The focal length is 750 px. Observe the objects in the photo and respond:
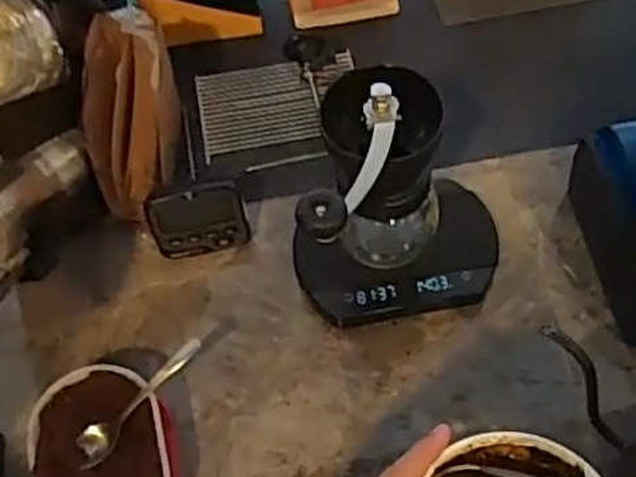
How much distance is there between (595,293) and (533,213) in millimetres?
100

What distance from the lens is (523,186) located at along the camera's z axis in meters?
0.72

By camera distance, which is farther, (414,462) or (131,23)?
(131,23)

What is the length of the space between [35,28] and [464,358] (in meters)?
0.44

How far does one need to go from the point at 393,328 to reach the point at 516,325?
0.11 meters

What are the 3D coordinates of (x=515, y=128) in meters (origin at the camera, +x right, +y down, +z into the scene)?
(0.207, -0.114, 0.785)

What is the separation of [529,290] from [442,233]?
9.3cm

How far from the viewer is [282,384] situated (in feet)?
2.08

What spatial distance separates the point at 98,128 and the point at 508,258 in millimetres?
379

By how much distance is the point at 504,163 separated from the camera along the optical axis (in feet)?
2.39

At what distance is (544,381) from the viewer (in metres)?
0.61

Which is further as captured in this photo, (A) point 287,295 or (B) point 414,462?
(A) point 287,295

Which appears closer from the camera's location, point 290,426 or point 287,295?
point 290,426

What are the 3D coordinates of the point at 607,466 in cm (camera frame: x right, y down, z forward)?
(22.8, 18.0, 56.3)

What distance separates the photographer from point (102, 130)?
2.253 ft

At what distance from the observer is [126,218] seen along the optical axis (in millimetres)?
730

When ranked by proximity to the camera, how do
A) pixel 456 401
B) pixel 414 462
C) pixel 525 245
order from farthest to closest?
pixel 525 245
pixel 456 401
pixel 414 462

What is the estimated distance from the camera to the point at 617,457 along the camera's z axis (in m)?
0.56

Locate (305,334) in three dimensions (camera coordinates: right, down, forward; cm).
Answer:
(-1.1, 8.4, 65.4)

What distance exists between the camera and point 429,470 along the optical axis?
0.37 meters

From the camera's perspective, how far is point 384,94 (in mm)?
513

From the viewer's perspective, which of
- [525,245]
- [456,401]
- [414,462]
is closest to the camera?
[414,462]

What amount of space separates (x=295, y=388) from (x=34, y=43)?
0.35 meters
